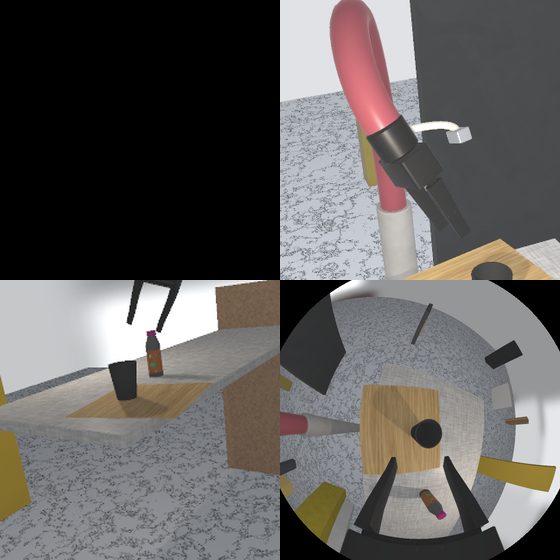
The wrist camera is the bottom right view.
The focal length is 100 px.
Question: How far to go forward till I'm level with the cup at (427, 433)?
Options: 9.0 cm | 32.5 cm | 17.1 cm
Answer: 17.1 cm

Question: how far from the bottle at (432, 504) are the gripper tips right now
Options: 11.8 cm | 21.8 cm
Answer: 21.8 cm

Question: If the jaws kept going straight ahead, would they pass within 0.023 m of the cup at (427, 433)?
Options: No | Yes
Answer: No

